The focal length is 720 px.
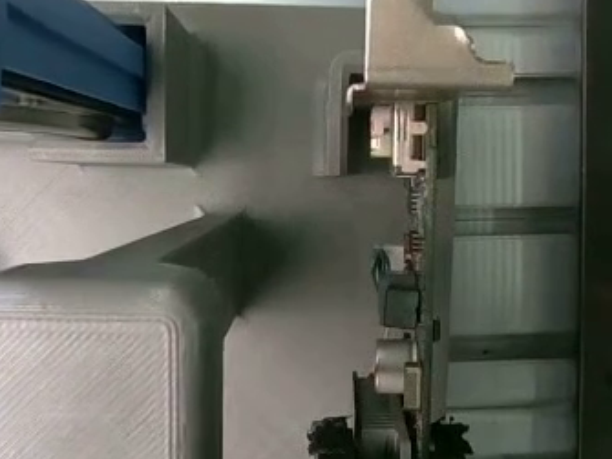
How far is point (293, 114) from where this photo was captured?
0.702ft

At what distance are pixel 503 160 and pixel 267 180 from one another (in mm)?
72

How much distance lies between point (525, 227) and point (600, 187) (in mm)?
27

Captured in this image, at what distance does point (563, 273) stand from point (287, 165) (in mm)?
92

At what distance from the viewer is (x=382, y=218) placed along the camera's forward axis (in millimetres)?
216

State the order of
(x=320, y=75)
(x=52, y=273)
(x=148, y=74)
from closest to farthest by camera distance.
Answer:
(x=52, y=273) → (x=148, y=74) → (x=320, y=75)

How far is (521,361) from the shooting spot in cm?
22.4

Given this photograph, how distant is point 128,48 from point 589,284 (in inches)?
5.57

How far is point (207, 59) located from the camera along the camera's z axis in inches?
8.37

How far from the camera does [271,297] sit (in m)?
0.218

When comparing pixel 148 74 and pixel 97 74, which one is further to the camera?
pixel 148 74

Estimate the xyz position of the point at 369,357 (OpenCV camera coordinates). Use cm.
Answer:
(2.0, 3.9, 21.9)

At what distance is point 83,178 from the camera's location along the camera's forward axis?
216mm

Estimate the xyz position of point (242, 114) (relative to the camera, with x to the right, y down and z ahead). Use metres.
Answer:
(-0.019, -0.034, 0.214)

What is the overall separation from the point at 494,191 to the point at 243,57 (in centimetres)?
8.5

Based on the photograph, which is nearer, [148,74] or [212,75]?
[148,74]

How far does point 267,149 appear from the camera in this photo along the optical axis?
8.45 inches

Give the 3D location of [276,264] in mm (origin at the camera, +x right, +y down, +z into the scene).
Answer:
(-9, 11, 218)

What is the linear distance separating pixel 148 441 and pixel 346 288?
14.3 centimetres

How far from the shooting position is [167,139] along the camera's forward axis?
0.583 ft

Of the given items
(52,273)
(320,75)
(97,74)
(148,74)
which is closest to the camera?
(52,273)

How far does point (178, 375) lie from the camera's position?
0.077 metres

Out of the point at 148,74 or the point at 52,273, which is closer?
the point at 52,273
